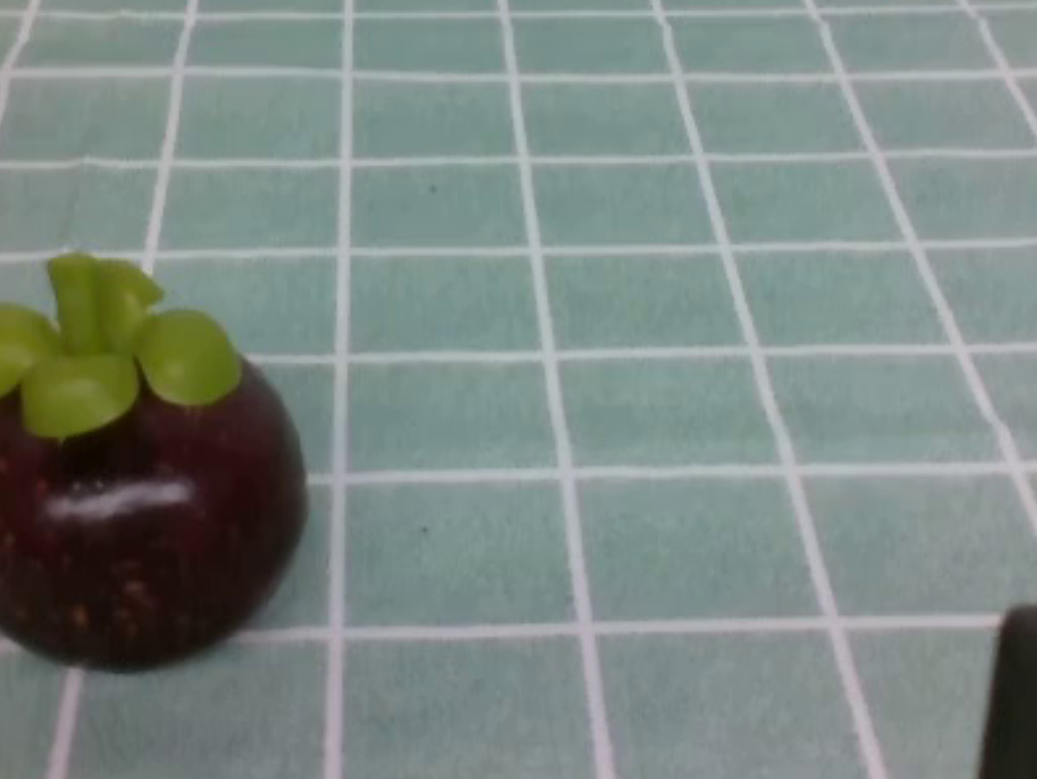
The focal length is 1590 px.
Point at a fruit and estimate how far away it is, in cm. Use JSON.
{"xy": [125, 501], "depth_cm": 27.9}
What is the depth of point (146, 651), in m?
0.29
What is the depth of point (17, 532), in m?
0.28
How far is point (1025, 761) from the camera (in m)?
0.11
